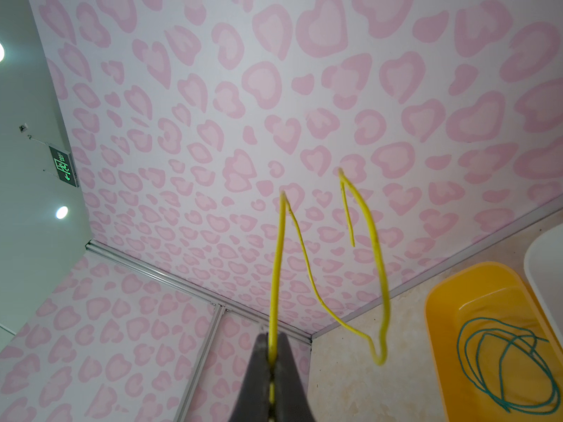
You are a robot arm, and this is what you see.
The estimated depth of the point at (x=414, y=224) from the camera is 0.52 meters.
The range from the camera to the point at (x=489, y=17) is 0.30 meters.
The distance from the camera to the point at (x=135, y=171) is 0.61 meters.
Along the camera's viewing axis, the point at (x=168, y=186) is 0.62 meters out.
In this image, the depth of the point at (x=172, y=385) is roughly 0.76 meters.
